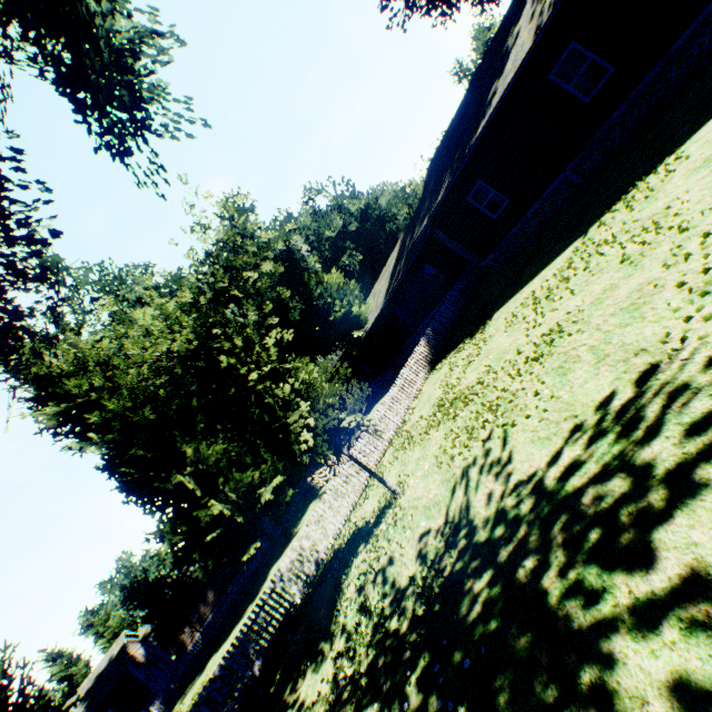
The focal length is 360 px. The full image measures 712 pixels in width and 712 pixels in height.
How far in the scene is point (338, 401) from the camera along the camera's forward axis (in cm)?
1080

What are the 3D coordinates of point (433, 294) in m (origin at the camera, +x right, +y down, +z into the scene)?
(5.70, -4.55, 26.25)

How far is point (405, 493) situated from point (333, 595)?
136 inches

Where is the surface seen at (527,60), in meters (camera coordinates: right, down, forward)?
(5.79, -9.94, 11.98)

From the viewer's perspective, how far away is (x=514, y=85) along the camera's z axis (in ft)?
41.3

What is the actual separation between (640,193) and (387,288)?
20.4 metres

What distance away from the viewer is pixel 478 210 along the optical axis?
16.3 m

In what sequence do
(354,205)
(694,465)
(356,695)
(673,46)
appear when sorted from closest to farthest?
(694,465)
(356,695)
(673,46)
(354,205)

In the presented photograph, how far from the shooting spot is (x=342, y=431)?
1026 centimetres

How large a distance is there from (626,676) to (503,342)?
8.69 metres

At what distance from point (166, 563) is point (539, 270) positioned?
1054 inches

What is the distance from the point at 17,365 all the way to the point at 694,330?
20416 millimetres

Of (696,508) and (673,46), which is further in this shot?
(673,46)

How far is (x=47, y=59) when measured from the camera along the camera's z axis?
12383 mm

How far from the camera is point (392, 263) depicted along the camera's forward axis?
30.4 meters

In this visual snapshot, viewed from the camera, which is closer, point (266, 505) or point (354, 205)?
point (266, 505)

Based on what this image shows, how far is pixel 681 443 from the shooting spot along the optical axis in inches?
138

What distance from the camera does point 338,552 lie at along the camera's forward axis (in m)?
12.0

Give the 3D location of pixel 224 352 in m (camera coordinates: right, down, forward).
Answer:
(-3.79, -0.11, 10.24)

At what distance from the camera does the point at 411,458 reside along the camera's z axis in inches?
449

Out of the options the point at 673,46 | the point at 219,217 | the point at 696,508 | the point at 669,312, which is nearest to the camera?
the point at 696,508

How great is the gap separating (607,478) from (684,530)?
1.11 metres

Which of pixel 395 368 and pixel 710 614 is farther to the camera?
pixel 395 368
